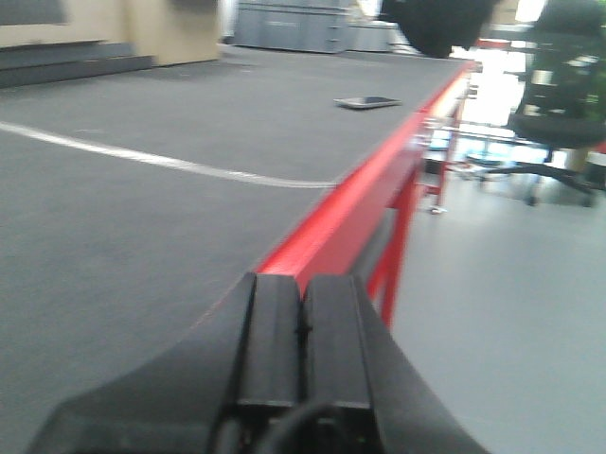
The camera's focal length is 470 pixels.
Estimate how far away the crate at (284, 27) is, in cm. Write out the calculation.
Actual size ≈ 56.5 cm
Edge pixels: (235, 24), (348, 31)
Apparent size = √((348 − 235)² + (31 − 24)²) = 113 px
Distance from the camera = focal length × actual size / apparent size = 470 × 56.5 / 113 = 235.0 cm
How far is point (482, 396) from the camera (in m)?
1.259
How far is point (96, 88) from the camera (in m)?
1.139
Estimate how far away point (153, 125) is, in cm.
84.0
